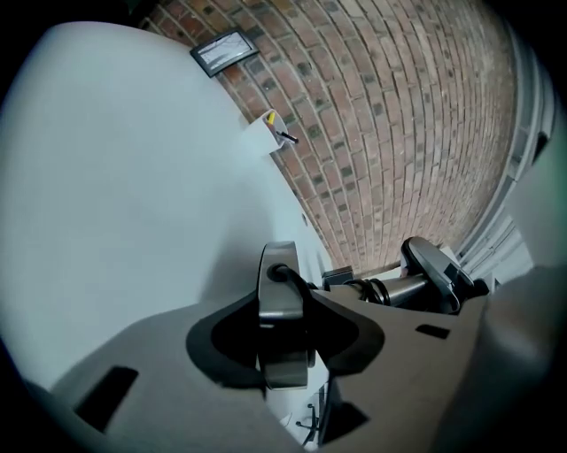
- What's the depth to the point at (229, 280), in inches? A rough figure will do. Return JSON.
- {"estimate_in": 5}
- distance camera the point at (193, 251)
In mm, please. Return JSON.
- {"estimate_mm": 112}
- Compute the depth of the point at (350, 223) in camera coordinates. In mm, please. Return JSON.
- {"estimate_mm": 687}
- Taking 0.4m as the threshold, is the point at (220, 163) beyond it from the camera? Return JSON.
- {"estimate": false}
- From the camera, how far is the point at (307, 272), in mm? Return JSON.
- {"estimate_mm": 374}
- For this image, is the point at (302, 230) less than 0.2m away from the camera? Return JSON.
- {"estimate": false}
